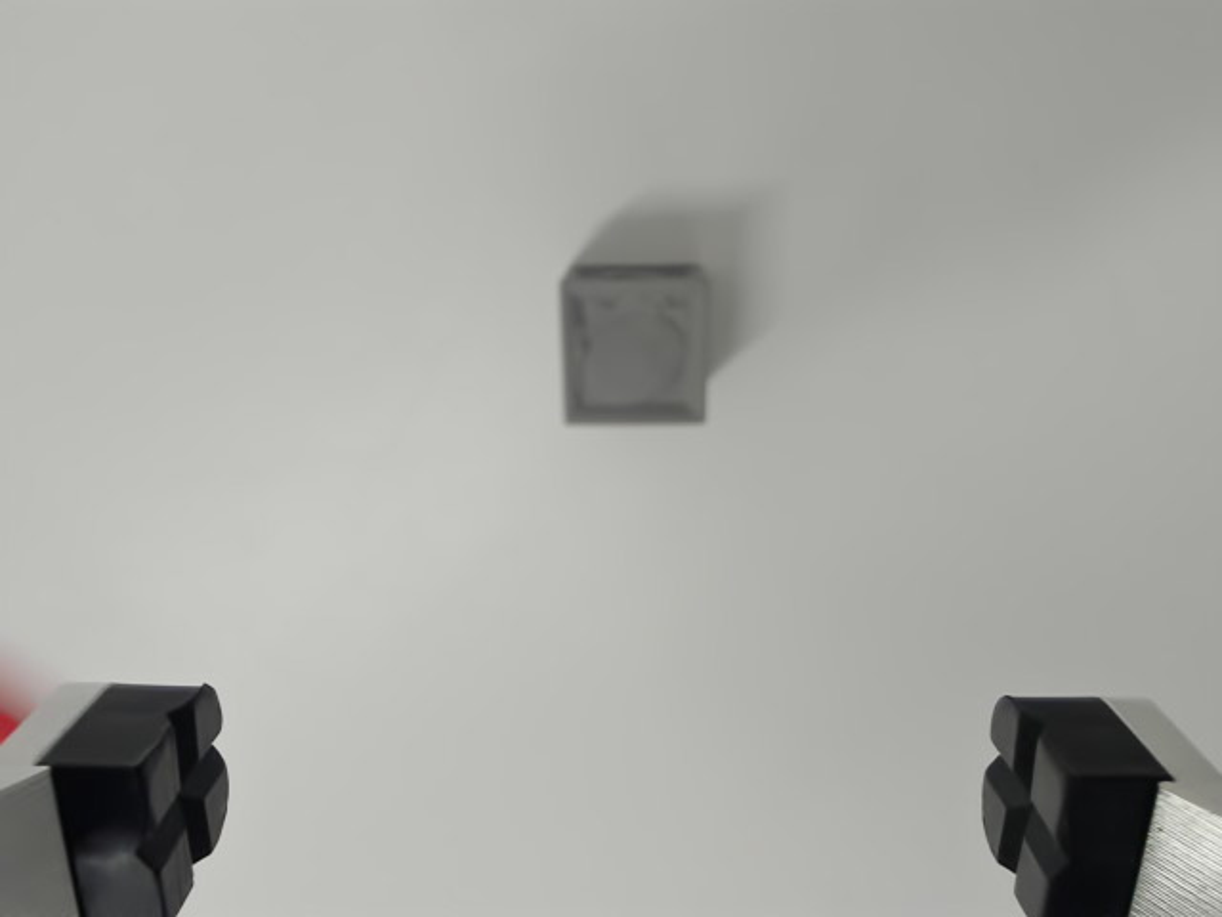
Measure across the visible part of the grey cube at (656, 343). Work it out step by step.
Real size ≈ 5.3 cm
Edges: (564, 343), (707, 343)
Apparent size = 707 − 564 = 143 px
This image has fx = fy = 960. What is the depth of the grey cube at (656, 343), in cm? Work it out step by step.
Depth = focal length × real size ÷ apparent size = 960 × 5.3 ÷ 143 = 35.6 cm
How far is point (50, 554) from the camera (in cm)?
43.7
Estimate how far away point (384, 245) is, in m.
0.397
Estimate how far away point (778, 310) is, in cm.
40.1
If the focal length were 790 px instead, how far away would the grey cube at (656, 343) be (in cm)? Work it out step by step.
Depth = focal length × real size ÷ apparent size = 790 × 5.3 ÷ 143 = 29.3 cm
